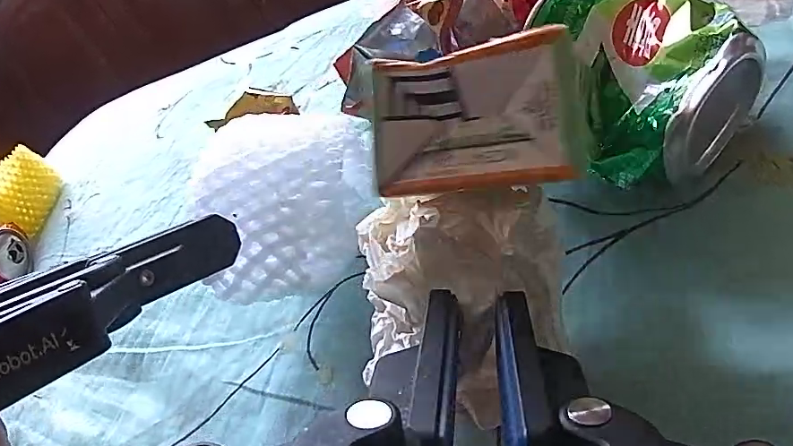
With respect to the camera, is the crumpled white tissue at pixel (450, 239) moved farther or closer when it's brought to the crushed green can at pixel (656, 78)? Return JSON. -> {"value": "farther"}
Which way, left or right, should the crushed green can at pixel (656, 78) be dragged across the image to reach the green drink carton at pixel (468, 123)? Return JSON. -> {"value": "left"}
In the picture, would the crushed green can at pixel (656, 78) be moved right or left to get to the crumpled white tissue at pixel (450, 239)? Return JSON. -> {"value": "left"}
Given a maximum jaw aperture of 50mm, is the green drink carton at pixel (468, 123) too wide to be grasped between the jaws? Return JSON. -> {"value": false}
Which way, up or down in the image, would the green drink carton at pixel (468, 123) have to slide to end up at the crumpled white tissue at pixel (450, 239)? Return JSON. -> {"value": "down"}
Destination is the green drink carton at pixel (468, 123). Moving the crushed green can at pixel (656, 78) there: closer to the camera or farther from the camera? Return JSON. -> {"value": "closer"}
